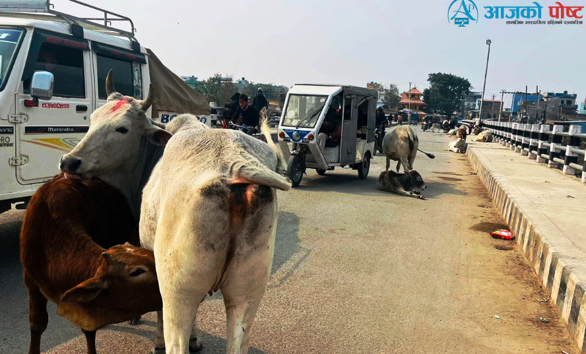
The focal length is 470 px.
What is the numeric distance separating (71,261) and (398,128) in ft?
31.3

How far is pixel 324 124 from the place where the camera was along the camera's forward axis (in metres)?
10.9

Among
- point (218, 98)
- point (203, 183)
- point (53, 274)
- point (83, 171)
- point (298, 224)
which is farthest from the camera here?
point (218, 98)

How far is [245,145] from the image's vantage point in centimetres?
234

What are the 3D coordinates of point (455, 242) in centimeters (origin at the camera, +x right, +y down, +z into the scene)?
(215, 86, 627)

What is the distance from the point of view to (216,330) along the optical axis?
3.54 meters

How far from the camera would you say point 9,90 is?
14.1 ft

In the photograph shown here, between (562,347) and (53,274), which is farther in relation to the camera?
(562,347)

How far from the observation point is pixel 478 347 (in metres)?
3.49

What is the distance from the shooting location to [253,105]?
473 inches

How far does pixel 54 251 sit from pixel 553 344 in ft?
11.4

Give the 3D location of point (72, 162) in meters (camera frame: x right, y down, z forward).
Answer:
(-1.48, -0.10, 3.17)

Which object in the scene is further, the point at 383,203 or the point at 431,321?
the point at 383,203

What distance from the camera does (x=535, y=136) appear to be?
15.6 m

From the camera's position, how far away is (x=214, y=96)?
37.2 meters

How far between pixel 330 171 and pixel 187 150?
10793mm

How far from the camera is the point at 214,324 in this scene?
3.63m

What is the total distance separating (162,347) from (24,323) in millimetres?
1197

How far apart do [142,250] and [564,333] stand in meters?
3.27

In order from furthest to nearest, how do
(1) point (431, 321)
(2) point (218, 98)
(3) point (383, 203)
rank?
(2) point (218, 98), (3) point (383, 203), (1) point (431, 321)

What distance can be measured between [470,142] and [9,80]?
2365 centimetres

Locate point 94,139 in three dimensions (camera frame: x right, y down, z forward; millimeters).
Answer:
(-1413, -270, 3351)
